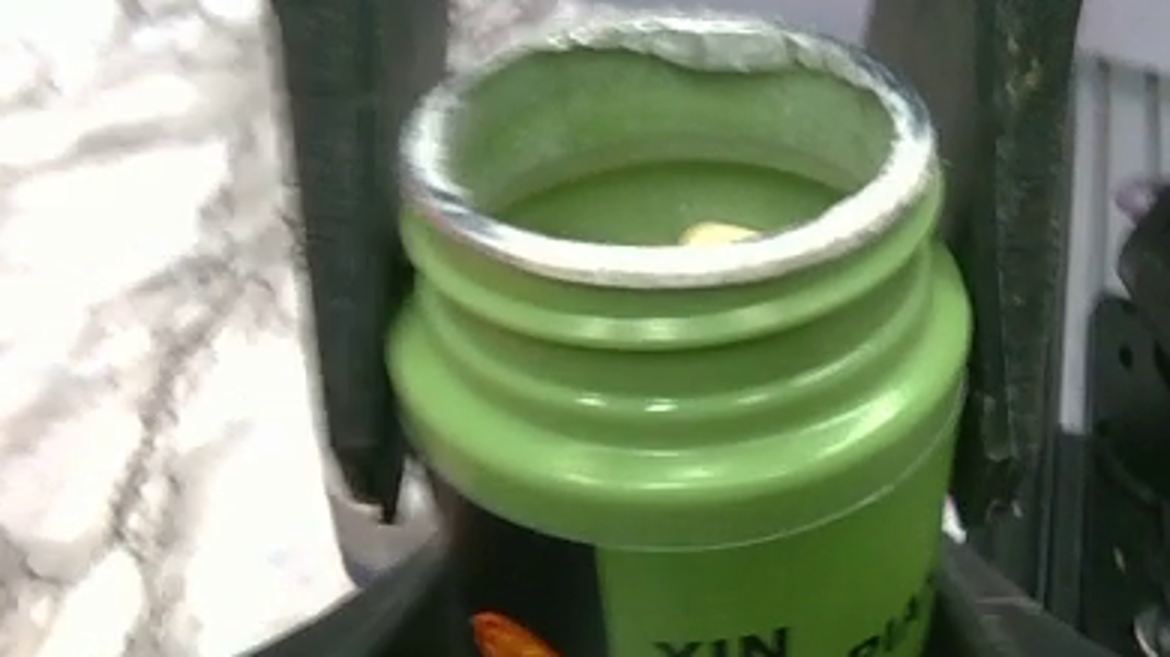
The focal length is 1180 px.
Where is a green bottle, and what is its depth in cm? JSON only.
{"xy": [682, 436], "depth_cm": 8.1}
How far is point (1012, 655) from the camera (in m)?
0.100
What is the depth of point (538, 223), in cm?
10.4
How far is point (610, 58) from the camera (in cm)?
10.1
